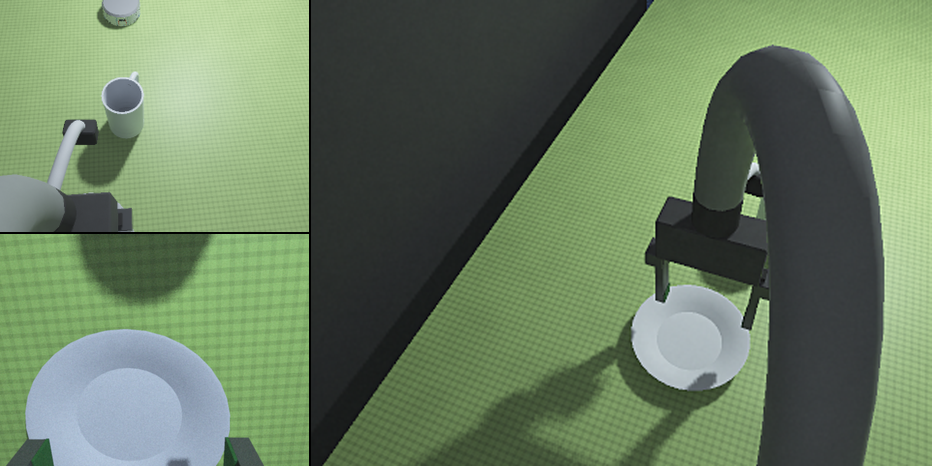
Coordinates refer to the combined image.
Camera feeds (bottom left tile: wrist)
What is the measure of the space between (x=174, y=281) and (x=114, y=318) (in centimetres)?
4.9

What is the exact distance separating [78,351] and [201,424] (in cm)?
10.4

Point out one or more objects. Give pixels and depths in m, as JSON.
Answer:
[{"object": "plate", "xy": [128, 403], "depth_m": 0.193}]

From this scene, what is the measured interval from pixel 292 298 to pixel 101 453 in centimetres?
18.6

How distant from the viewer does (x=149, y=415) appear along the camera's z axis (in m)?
0.196

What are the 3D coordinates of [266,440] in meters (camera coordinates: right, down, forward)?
(0.091, 0.074, 0.209)

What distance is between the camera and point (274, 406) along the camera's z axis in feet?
0.656

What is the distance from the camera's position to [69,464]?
0.197m

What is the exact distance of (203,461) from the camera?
194mm

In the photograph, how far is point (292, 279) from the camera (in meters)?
0.172

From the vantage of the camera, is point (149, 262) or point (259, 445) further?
point (259, 445)

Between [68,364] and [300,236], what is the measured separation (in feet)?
0.569

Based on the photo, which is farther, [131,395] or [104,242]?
[131,395]

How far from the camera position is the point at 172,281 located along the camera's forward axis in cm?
17.1

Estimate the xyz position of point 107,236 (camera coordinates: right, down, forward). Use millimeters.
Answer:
(-30, -73, 162)

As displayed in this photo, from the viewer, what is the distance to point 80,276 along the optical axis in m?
0.169

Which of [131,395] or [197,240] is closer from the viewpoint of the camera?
[197,240]

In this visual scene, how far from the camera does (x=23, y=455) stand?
0.399 feet
